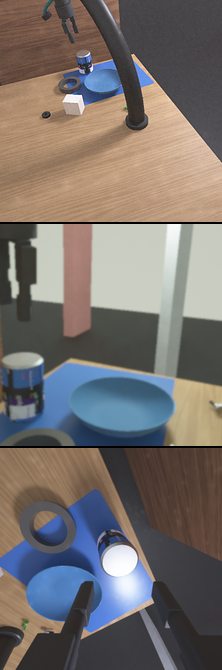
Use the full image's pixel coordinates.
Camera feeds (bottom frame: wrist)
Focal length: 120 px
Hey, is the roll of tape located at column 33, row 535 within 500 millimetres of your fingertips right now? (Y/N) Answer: Y
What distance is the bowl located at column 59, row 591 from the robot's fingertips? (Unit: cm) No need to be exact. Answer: 29
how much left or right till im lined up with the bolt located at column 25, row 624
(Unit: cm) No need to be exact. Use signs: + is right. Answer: -29
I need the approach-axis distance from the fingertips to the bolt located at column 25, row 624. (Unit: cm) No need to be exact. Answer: 15
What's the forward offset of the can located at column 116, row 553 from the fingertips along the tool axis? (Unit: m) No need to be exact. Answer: 0.09
